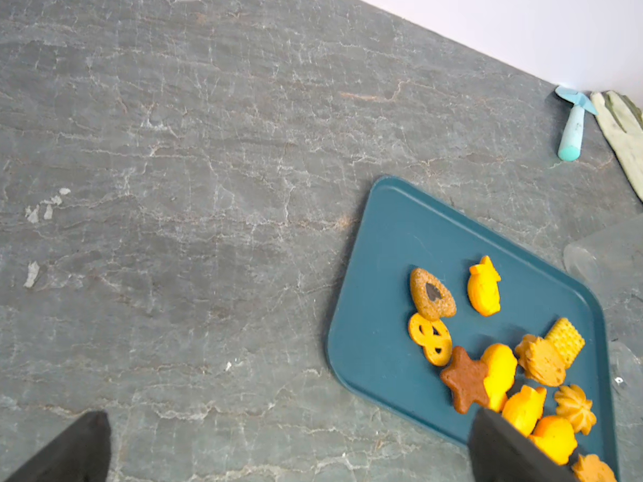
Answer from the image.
Q1. hmm, the dark blue tray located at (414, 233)... left of my hand or right?
A1. It's right for the dark blue tray.

